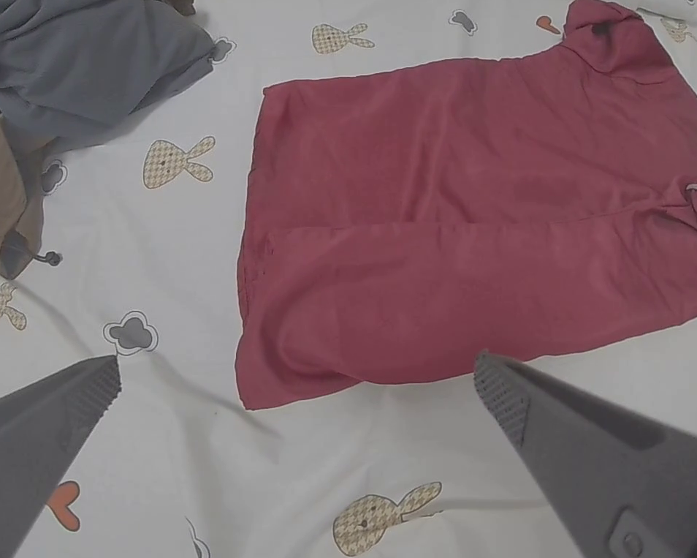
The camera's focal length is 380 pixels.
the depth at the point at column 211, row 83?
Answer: roughly 15.4 in
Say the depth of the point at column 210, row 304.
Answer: roughly 12.4 in
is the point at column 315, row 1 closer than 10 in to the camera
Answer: no
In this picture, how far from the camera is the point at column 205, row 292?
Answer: roughly 12.5 in
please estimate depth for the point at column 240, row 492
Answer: roughly 10.2 in
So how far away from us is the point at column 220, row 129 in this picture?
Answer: roughly 14.6 in
